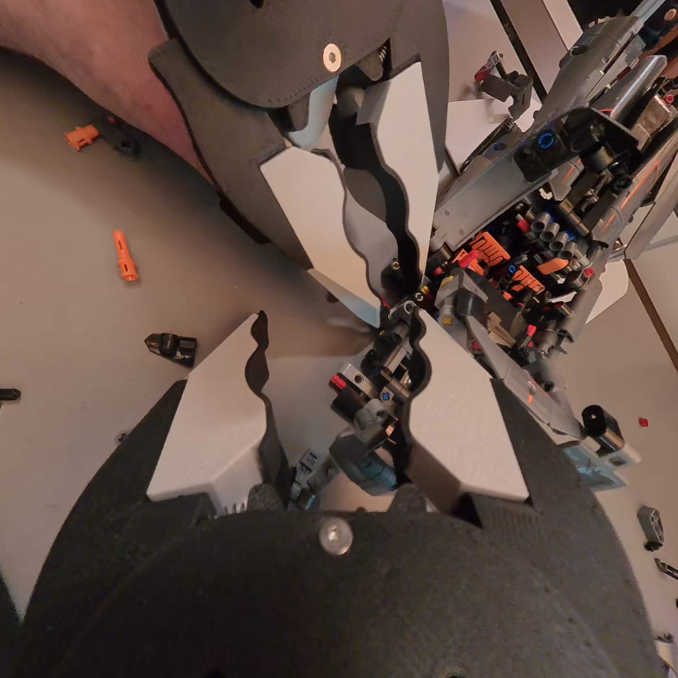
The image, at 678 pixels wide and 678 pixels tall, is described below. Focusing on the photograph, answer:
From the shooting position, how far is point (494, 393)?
8.5 cm

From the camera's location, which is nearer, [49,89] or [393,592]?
[393,592]

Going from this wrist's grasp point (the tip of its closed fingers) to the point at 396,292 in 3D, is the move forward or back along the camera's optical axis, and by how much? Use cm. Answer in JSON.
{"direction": "forward", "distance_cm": 3.7}

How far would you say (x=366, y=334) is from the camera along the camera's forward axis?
0.592 ft

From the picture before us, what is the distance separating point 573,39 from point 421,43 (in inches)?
18.86

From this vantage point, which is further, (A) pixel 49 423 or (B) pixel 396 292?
(B) pixel 396 292

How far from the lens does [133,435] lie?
2.79 inches

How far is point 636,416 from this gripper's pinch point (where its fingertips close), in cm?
30.6

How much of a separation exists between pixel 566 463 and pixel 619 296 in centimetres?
32.3

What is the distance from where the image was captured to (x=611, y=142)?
10.1cm

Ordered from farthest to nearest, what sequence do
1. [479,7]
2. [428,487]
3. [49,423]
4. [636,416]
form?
[479,7]
[636,416]
[49,423]
[428,487]

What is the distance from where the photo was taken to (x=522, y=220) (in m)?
0.169

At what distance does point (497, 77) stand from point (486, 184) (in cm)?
20.1

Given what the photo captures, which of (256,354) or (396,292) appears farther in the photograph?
(396,292)

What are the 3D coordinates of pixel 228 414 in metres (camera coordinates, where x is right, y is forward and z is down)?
(-0.030, 0.077, 0.020)

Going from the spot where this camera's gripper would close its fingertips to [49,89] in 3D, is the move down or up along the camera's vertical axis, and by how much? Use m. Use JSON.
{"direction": "up", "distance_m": 0.110}

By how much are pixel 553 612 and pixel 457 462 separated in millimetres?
27

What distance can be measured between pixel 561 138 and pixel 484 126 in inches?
7.89

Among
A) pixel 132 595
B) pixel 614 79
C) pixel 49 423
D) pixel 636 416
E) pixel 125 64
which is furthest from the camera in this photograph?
pixel 636 416

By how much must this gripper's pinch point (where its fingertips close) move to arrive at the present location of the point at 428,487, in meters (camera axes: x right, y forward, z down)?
(0.021, -0.083, 0.051)

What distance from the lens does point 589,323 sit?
26.3 cm

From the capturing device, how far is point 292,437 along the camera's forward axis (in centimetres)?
15.2

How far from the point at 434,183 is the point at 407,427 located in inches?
4.29

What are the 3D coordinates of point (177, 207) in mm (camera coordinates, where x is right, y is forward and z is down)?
(-88, 154, -71)

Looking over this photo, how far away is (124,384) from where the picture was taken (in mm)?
131

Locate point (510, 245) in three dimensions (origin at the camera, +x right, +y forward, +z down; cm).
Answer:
(11.1, 18.4, -6.0)

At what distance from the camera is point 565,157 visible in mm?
109
